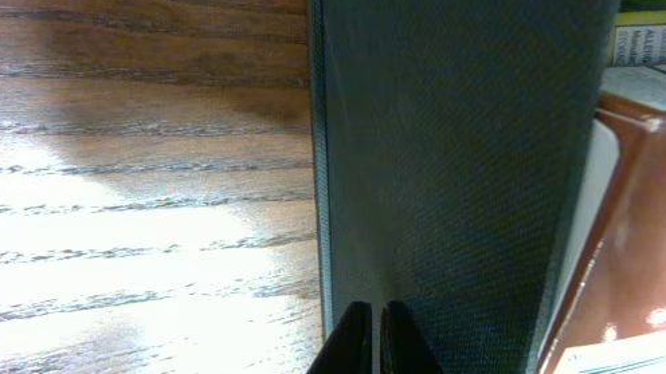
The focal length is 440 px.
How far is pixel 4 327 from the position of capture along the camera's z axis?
4.52 inches

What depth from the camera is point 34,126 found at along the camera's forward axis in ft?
0.321

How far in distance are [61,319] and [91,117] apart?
0.055 m

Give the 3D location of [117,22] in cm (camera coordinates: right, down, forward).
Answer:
(-4.5, -3.5, 9.5)

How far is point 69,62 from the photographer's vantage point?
9.5cm

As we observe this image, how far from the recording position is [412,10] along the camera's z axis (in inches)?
2.67

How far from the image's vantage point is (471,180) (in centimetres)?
6.2

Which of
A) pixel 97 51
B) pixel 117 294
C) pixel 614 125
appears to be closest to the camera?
pixel 614 125

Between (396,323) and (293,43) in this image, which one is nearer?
(396,323)

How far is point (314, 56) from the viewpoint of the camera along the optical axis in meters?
0.110

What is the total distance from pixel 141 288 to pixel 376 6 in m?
0.096

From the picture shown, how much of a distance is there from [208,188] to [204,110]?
0.069 feet

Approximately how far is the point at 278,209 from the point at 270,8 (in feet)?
0.179

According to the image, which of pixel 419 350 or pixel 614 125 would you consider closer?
pixel 614 125

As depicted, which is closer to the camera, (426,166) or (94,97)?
(426,166)

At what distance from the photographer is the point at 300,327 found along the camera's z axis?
15.0cm

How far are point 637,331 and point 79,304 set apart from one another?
124mm

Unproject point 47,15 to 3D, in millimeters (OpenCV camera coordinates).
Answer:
(-57, -34, 90)

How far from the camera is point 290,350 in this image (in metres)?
0.153

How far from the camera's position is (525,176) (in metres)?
0.052

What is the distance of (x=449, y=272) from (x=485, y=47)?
0.037 m

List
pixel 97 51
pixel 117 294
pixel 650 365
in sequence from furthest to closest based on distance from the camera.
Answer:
pixel 117 294 → pixel 97 51 → pixel 650 365

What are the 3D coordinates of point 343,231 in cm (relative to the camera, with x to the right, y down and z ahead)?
(0.3, 1.2, 12.0)
